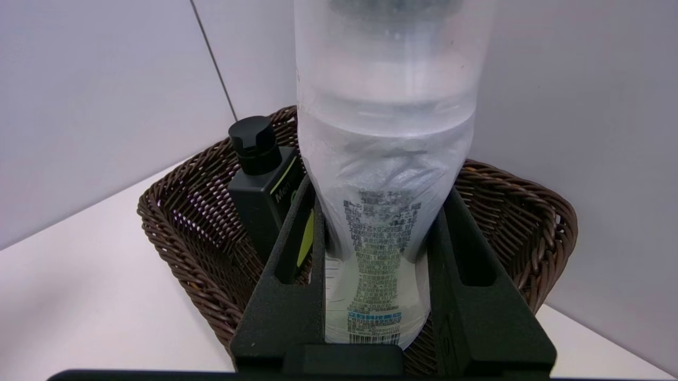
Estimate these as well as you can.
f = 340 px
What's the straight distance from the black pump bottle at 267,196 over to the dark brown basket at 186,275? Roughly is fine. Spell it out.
Three inches.
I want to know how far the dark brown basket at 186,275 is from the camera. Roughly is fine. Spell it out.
Nine inches.
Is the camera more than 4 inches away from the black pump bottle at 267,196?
Yes.
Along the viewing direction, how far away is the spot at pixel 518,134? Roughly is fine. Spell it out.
Nine inches.
